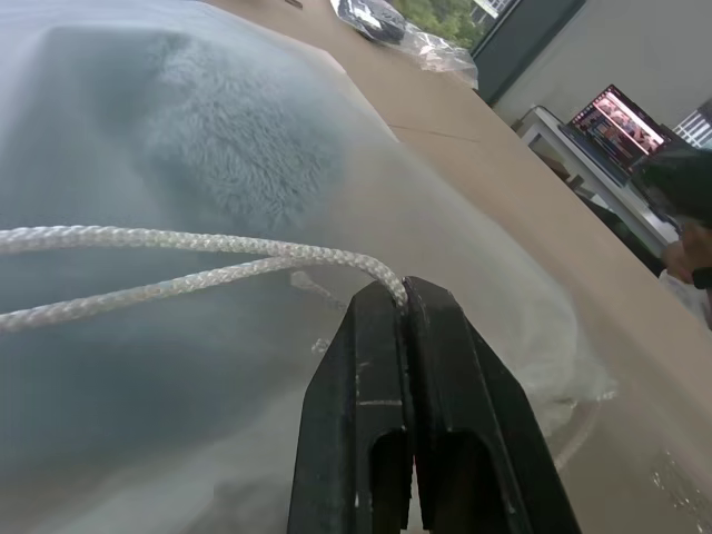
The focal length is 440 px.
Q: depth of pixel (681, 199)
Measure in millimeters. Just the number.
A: 163
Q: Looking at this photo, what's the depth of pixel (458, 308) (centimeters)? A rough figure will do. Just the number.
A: 8
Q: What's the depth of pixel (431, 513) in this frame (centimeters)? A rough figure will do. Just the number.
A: 6
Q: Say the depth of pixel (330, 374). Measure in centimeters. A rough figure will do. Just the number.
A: 7
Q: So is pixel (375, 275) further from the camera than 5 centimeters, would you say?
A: yes
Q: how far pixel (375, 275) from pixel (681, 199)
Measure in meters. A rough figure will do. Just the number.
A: 0.14
